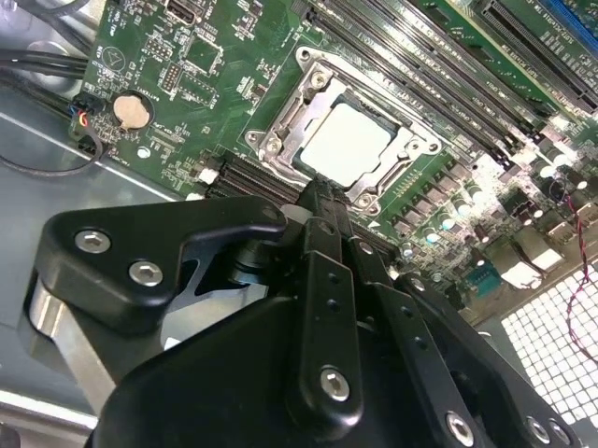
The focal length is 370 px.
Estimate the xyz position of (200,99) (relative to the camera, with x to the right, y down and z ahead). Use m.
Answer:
(-0.055, -0.070, 0.211)

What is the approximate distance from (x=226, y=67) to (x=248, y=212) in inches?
4.97

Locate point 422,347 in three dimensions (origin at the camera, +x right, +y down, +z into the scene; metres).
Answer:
(0.028, 0.028, 0.083)

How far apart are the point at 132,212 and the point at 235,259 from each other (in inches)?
1.29

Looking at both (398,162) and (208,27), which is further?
(398,162)

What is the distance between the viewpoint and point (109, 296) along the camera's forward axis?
0.214ft

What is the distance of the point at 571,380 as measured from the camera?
0.207 metres

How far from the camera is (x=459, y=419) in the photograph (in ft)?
0.215

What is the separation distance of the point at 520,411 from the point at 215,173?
0.185 metres

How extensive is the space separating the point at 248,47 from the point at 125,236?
0.151 metres

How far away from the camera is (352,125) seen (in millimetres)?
209

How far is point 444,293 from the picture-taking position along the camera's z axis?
11.74 inches

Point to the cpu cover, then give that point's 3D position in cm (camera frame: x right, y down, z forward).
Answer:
[280, 140], at (-1.0, -4.8, 21.8)

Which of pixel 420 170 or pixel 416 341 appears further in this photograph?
pixel 420 170

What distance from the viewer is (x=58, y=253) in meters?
0.066

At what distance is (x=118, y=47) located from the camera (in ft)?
0.639

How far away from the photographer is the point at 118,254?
0.071m
